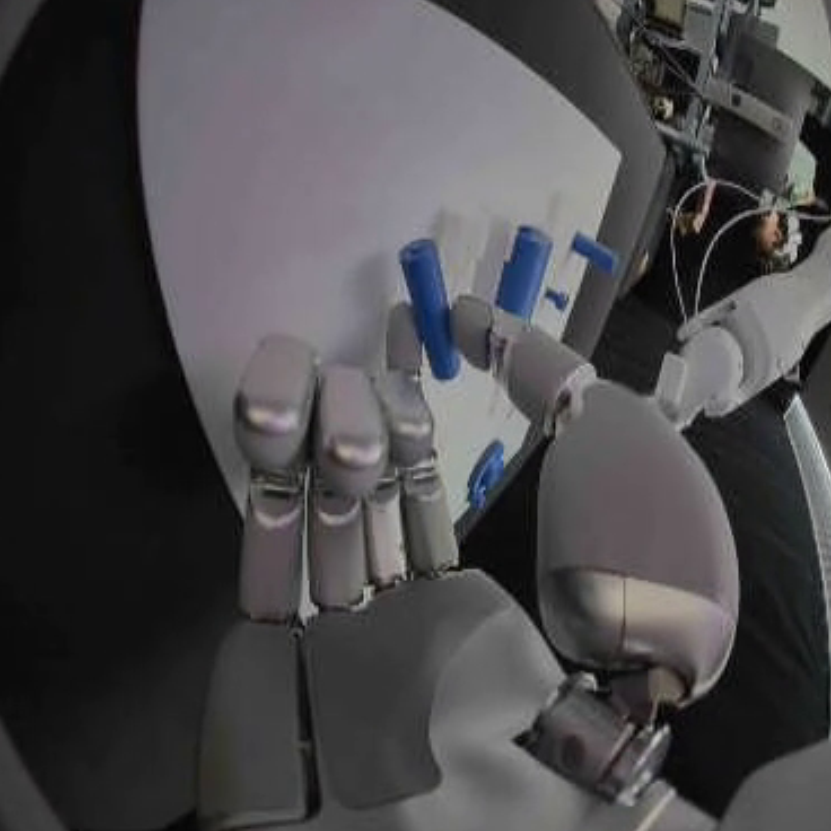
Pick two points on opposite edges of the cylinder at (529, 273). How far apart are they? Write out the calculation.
Real span: about 2.4 cm
Opposite edges: (503, 267), (545, 277)
Span in pixels = sqrt((545 - 503)^2 + (277 - 267)^2) = 43 px
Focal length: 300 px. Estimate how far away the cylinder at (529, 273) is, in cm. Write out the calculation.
Depth = focal length * real span / span in pixels = 300 * 2.4 / 43 = 16.7 cm
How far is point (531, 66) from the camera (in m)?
0.122
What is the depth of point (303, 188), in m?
0.079
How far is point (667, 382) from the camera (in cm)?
32.3
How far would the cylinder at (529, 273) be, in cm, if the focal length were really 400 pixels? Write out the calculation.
Depth = focal length * real span / span in pixels = 400 * 2.4 / 43 = 22.3 cm
